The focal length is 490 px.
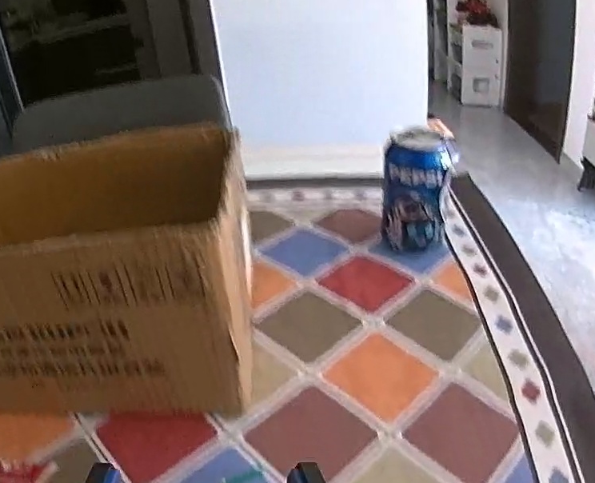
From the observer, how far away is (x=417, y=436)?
297 millimetres

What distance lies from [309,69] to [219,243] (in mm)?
1242

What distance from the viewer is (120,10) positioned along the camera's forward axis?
3.09 meters

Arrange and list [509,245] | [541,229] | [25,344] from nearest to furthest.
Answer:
[25,344] → [509,245] → [541,229]

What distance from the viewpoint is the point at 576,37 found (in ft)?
7.02

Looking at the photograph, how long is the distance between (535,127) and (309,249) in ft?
9.90

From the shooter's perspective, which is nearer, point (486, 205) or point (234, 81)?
point (486, 205)

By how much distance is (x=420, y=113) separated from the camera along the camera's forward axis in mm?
1452

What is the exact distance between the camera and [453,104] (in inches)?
133.08

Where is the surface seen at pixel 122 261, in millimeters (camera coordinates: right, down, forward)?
(-86, 8, 235)

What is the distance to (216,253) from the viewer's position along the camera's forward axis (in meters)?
0.24

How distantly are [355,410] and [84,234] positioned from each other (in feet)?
0.85

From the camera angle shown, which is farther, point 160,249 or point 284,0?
point 284,0

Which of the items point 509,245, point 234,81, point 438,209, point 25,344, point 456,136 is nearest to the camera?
point 25,344

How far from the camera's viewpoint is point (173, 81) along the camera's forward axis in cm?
72.1

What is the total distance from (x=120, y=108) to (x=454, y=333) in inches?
23.47

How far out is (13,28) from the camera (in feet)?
10.06

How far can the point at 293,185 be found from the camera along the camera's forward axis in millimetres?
610

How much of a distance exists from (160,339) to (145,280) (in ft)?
0.14

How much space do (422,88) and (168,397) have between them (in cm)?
132.9

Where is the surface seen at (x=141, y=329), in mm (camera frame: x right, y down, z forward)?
(-86, 48, 262)

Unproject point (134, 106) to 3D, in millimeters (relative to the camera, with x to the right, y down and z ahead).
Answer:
(-242, -218, 723)

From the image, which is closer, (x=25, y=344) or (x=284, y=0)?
(x=25, y=344)
